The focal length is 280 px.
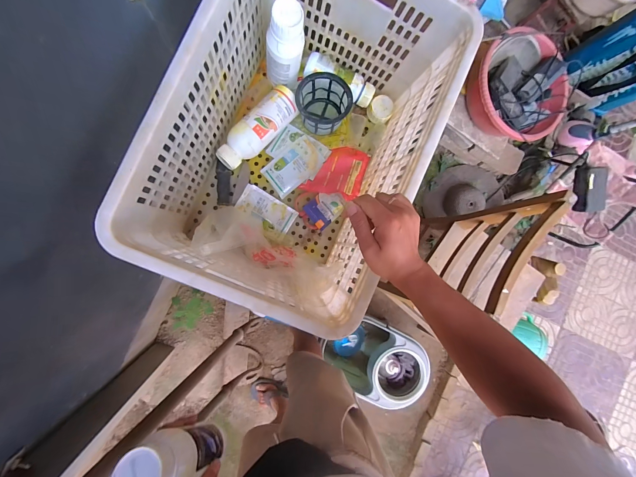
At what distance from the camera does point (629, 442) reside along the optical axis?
1.708 m

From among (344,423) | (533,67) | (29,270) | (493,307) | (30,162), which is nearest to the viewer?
(30,162)

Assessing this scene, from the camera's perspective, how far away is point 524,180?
150.8 centimetres

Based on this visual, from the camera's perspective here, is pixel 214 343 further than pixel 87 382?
Yes

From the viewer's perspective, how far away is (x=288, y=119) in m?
0.604

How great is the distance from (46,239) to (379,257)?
435 millimetres

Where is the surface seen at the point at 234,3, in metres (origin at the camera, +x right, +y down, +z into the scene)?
(-0.120, -0.339, 0.409)

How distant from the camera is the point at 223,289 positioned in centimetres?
36.5

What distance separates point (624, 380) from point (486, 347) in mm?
2237

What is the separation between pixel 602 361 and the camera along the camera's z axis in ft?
5.434

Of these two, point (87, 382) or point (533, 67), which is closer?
point (87, 382)

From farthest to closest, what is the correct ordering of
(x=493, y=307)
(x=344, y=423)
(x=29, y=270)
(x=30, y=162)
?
(x=493, y=307)
(x=344, y=423)
(x=29, y=270)
(x=30, y=162)

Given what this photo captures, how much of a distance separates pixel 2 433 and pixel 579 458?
29.59 inches

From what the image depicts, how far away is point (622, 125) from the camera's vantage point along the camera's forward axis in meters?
1.339

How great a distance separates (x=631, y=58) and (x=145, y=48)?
6.342ft

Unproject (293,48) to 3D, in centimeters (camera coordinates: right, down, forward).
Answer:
(-4.5, -34.3, 51.5)

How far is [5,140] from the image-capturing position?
296 mm

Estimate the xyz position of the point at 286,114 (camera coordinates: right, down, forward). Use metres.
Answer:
(-0.066, -0.259, 0.595)

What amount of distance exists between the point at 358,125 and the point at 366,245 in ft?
1.343

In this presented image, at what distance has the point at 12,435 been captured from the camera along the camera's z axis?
47.9 centimetres

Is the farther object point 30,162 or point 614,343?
point 614,343

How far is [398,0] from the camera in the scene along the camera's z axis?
449mm

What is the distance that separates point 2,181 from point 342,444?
590 mm
